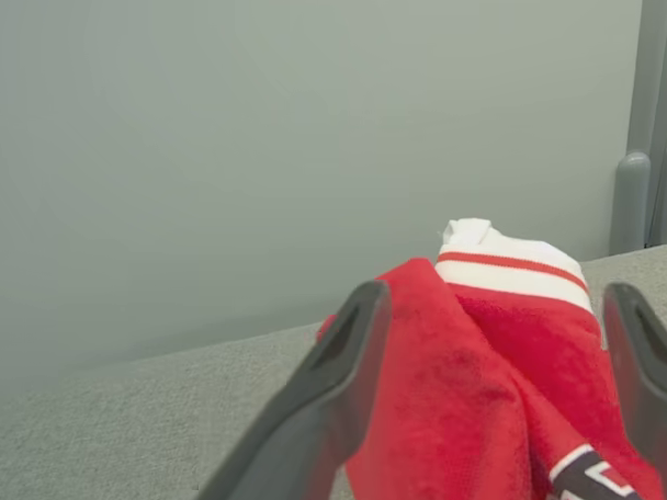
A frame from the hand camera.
**The surface at column 282, row 288 vs the jersey at column 456, row 441: is the first one farther from the camera? Answer yes or no.**
Yes.

**distance camera the surface at column 518, row 33**
The camera is 45.9 cm from the surface at column 518, row 33.

**How far into the scene is the surface at column 106, row 161, counting from the camera?**
54.6 cm.

**Range to the surface at column 22, row 133?**
Approximately 52.8 cm.

